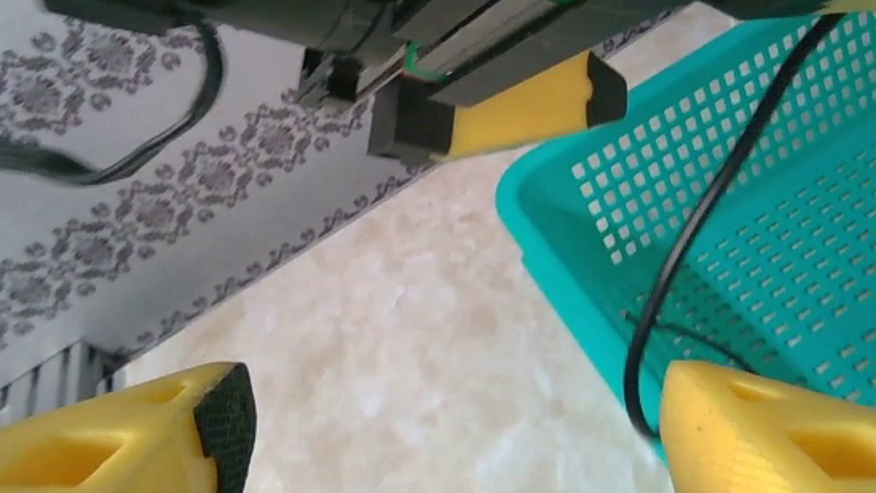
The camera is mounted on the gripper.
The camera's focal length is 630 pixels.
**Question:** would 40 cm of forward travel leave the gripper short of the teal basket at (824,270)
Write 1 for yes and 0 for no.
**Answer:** 0

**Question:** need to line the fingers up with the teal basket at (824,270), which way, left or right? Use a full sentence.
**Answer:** The side of the gripper that the teal basket at (824,270) is on is the right.

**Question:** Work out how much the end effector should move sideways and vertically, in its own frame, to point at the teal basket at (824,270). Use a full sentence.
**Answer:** Aligning the claw with the teal basket at (824,270) in the gripper's frame takes 20.7 cm to the right and 13.6 cm down.

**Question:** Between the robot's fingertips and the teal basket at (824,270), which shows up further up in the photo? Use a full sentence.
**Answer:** In the photo, the teal basket at (824,270) appears further up.

